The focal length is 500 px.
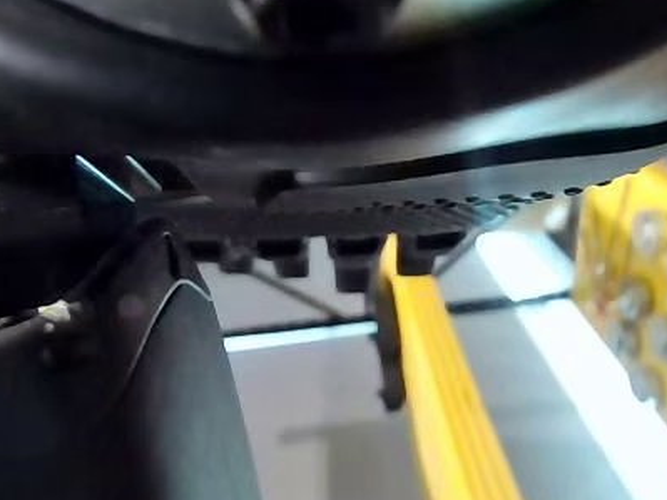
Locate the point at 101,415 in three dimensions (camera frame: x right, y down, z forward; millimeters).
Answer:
(-27, 19, 54)

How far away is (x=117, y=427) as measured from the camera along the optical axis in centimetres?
5.5

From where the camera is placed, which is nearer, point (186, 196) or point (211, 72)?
point (211, 72)

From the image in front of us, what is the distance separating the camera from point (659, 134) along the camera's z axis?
0.225 ft

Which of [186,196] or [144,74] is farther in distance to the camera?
[186,196]

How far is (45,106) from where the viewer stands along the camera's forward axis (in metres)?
0.053

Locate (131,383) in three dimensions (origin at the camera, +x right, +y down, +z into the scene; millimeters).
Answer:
(-24, 16, 57)

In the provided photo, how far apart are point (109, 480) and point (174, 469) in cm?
1.0

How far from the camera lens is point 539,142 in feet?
0.218

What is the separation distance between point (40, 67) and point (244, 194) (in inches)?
1.11

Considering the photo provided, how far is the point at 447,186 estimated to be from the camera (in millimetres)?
74

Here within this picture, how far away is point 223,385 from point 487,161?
5.4 centimetres

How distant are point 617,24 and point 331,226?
0.156ft

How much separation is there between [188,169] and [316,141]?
0.017m

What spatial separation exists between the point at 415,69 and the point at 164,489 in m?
0.058

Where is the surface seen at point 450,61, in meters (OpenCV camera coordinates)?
(0.012, -0.020, 0.058)

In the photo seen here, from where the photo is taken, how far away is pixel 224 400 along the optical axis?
3.31 inches

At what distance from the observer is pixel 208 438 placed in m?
0.073

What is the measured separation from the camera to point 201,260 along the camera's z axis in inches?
4.20

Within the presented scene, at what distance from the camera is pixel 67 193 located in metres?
0.065
